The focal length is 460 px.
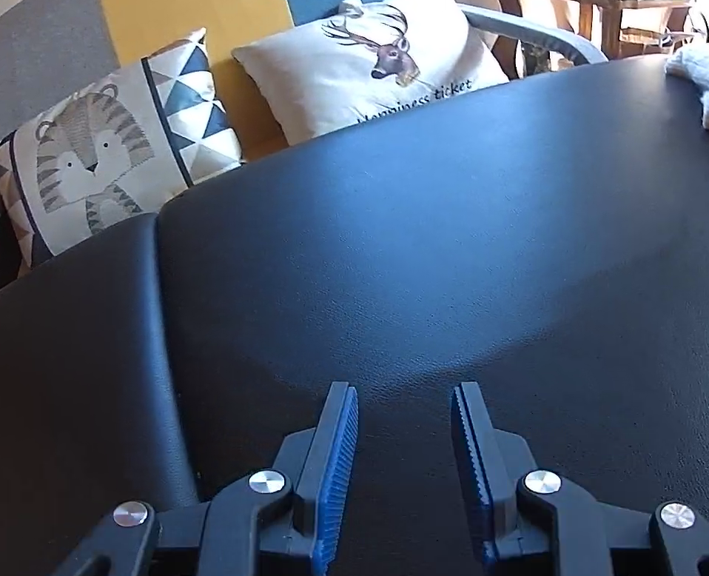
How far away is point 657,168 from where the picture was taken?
0.805 feet

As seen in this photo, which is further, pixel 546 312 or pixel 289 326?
pixel 289 326

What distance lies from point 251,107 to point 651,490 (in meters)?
0.761

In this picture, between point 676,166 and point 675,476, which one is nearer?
point 675,476

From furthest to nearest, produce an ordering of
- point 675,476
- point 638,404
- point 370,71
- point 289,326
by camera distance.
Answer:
point 370,71, point 289,326, point 638,404, point 675,476

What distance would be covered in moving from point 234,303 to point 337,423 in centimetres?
16.9

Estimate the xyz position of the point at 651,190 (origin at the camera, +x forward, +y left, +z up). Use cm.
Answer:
(23.3, -18.2, 5.9)

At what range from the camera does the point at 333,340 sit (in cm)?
21.5

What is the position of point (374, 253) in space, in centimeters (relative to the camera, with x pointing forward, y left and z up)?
(25.1, -1.1, 1.9)

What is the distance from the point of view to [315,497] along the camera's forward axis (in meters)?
0.073

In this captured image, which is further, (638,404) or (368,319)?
(368,319)

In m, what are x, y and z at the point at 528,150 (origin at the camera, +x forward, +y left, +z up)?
(0.288, -0.119, 0.095)

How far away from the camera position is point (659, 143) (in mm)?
264

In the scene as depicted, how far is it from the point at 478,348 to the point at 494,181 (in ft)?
0.416

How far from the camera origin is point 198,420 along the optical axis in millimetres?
204

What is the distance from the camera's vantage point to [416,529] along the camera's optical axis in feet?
0.476

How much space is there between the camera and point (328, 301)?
0.235m

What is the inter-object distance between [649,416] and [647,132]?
0.238 m

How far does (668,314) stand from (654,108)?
0.235m

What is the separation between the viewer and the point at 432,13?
0.682 metres

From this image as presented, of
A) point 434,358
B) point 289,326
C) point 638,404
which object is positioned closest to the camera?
point 638,404

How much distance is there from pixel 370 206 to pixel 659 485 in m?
0.222

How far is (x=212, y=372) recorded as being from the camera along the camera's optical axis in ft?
0.730
